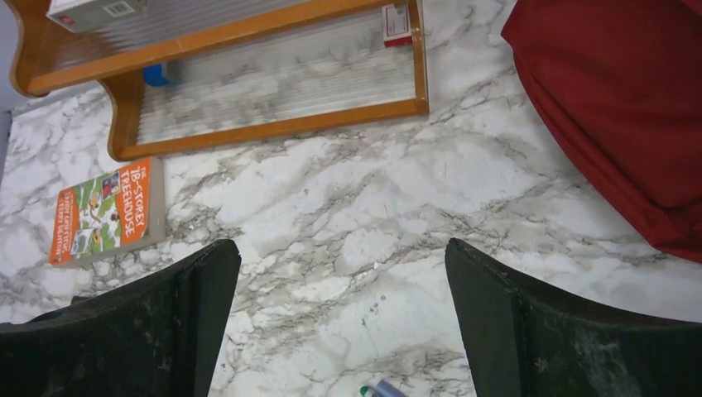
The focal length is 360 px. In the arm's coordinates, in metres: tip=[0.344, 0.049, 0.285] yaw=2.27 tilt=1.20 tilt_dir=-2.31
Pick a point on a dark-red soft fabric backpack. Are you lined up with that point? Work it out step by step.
Dark-red soft fabric backpack: pixel (608, 53)
Where the gripper would land if it went straight down: (429, 286)
Error right in the image ~ 0.173 m
Error up in the image ~ 0.177 m
Image right, in the arm's axes = (cos(yaw), sin(yaw)) = (cos(2.27), sin(2.27)) = (-0.644, 0.765)
Image up, in the arm's axes = (-sin(yaw), cos(yaw)) = (-0.765, -0.644)
Move = error right * image right + error up * image up = 0.173 * (-0.644, 0.765) + 0.177 * (-0.765, -0.644) = (-0.247, 0.018) m
New position = tip + move = (0.344, 0.049) + (-0.247, 0.018) = (0.097, 0.067) m
Length of the move = sqrt((-0.247)**2 + 0.018**2) = 0.248 m
Lined up (within 0.02 m)? 0.248 >= 0.02, so no
